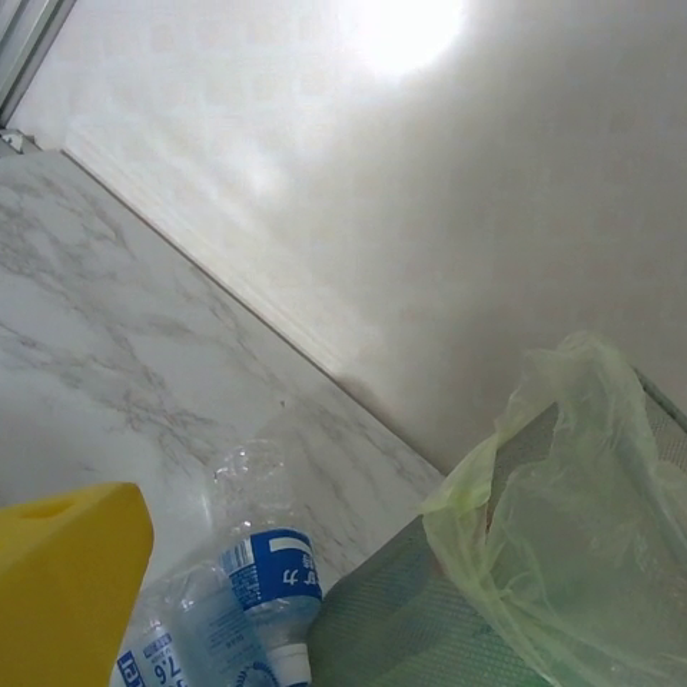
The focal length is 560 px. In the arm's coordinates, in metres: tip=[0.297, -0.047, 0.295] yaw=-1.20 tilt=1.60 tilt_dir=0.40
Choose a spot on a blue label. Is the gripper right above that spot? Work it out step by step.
Blue label: at (272, 566)
Spot straight below the gripper: below the picture
Error right in the picture ≈ 0.080 m
Error up in the picture ≈ 0.172 m
Picture right, in the arm's axes = (cos(yaw), sin(yaw)) = (cos(-1.20), sin(-1.20)) = (0.362, -0.932)
Picture up, in the arm's axes = (-sin(yaw), cos(yaw)) = (0.932, 0.362)
Move = error right · picture right + error up · picture up = 0.080 · (0.362, -0.932) + 0.172 · (0.932, 0.362) = (0.189, -0.012) m
New position = tip + move = (0.297, -0.047) + (0.189, -0.012) = (0.486, -0.059) m
Length of the move = √(0.189² + (-0.012)²) = 0.189 m
Lined up (within 0.02 m)? 0.189 ≥ 0.02, so no
